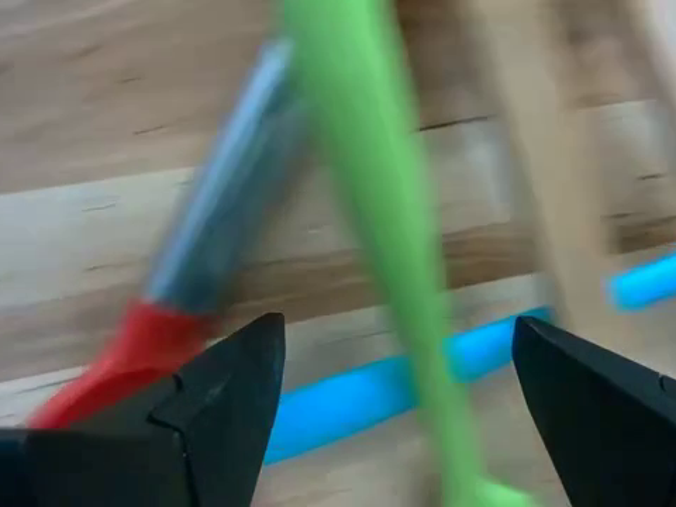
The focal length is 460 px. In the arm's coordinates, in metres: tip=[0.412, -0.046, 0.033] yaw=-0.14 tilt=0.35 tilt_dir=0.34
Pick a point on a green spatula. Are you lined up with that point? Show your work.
Green spatula: pixel (375, 211)
Where the gripper would land: (397, 337)
Error right in the picture ≈ -0.014 m
Error up in the picture ≈ 0.032 m
Picture right, in the arm's axes = (cos(yaw), sin(yaw)) = (cos(-0.14), sin(-0.14)) = (0.990, -0.140)
Picture up, in the arm's axes = (-sin(yaw), cos(yaw)) = (0.140, 0.990)
Move = error right × picture right + error up × picture up = -0.014 × (0.990, -0.140) + 0.032 × (0.140, 0.990) = (-0.009, 0.034) m
New position = tip + move = (0.412, -0.046) + (-0.009, 0.034) = (0.403, -0.012) m
Distance to move = √((-0.009)² + 0.034²) = 0.035 m
Lined up (within 0.02 m)? 0.035 ≥ 0.02, so no
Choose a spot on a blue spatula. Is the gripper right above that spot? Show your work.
Blue spatula: pixel (368, 395)
Where the gripper would land: (397, 337)
Error right in the picture ≈ -0.006 m
Error up in the picture ≈ -0.016 m
Picture right, in the arm's axes = (cos(yaw), sin(yaw)) = (cos(-0.14), sin(-0.14)) = (0.990, -0.140)
Picture up, in the arm's axes = (-sin(yaw), cos(yaw)) = (0.140, 0.990)
Move = error right × picture right + error up × picture up = -0.006 × (0.990, -0.140) + (-0.016) × (0.140, 0.990) = (-0.008, -0.015) m
New position = tip + move = (0.412, -0.046) + (-0.008, -0.015) = (0.404, -0.061) m
Distance to move = √((-0.008)² + (-0.015)²) = 0.017 m
Lined up (within 0.02 m)? 0.017 < 0.02, so yes
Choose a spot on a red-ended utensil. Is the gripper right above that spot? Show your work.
Red-ended utensil: pixel (127, 358)
Where the gripper would land: (397, 337)
Error right in the picture ≈ -0.061 m
Error up in the picture ≈ -0.002 m
Picture right, in the arm's axes = (cos(yaw), sin(yaw)) = (cos(-0.14), sin(-0.14)) = (0.990, -0.140)
Picture up, in the arm's axes = (-sin(yaw), cos(yaw)) = (0.140, 0.990)
Move = error right × picture right + error up × picture up = -0.061 × (0.990, -0.140) + (-0.002) × (0.140, 0.990) = (-0.061, 0.007) m
New position = tip + move = (0.412, -0.046) + (-0.061, 0.007) = (0.351, -0.039) m
Distance to move = √((-0.061)² + 0.007²) = 0.061 m
Lined up (within 0.02 m)? 0.061 ≥ 0.02, so no
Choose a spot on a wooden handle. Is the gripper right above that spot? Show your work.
Wooden handle: pixel (535, 183)
Where the gripper would land: (397, 337)
Error right in the picture ≈ 0.045 m
Error up in the picture ≈ 0.036 m
Picture right, in the arm's axes = (cos(yaw), sin(yaw)) = (cos(-0.14), sin(-0.14)) = (0.990, -0.140)
Picture up, in the arm's axes = (-sin(yaw), cos(yaw)) = (0.140, 0.990)
Move = error right × picture right + error up × picture up = 0.045 × (0.990, -0.140) + 0.036 × (0.140, 0.990) = (0.050, 0.029) m
New position = tip + move = (0.412, -0.046) + (0.050, 0.029) = (0.462, -0.017) m
Distance to move = √(0.050² + 0.029²) = 0.058 m
Lined up (within 0.02 m)? 0.058 ≥ 0.02, so no
